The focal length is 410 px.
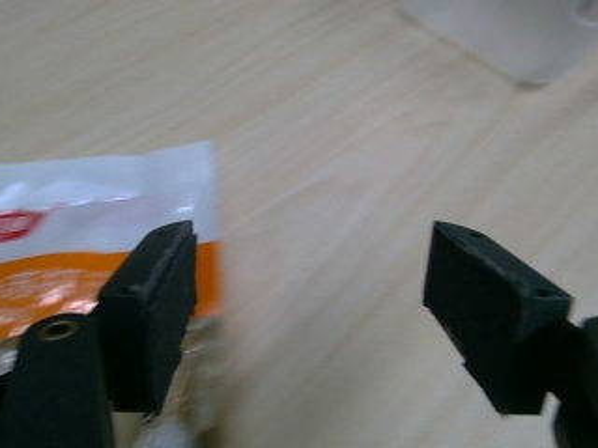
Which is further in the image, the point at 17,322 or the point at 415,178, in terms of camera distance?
the point at 415,178

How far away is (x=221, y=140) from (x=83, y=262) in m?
0.11

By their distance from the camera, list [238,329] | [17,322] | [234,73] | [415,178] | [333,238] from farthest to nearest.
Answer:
[234,73], [415,178], [333,238], [238,329], [17,322]

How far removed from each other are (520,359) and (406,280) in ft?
0.42

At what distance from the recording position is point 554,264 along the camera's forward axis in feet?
0.69

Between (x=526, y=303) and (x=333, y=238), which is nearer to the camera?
(x=526, y=303)

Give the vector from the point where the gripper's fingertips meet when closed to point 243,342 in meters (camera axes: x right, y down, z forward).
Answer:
(-0.028, 0.045, 0.064)

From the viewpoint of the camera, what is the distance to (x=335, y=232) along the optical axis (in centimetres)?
21.0

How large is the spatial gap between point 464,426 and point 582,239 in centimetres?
12.0

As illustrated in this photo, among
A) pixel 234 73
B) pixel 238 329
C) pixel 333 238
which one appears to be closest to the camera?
pixel 238 329

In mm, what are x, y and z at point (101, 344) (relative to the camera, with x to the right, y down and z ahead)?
(-34, 21, 68)

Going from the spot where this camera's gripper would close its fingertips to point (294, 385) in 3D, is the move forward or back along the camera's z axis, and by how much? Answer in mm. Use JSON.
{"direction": "forward", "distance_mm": 57}

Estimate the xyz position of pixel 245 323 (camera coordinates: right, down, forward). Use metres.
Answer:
(-0.024, 0.045, 0.182)

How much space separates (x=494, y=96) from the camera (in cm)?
27.1

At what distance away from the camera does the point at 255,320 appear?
18.4cm

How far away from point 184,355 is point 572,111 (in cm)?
27.7

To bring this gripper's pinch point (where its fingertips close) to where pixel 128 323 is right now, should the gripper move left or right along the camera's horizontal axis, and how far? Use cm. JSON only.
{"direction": "left", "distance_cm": 3.2}

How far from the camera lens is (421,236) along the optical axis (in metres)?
0.21

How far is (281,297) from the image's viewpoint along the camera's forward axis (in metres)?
0.19

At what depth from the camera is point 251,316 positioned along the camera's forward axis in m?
0.18

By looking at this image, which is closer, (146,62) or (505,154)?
(505,154)

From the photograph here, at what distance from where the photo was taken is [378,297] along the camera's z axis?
19.3cm

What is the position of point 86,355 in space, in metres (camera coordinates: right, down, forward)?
(-0.032, 0.020, 0.059)

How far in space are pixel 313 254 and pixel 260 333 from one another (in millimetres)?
47

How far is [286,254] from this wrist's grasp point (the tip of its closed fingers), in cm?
8.9

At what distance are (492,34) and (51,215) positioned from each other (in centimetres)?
31.4

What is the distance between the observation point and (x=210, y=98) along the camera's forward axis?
0.839 ft
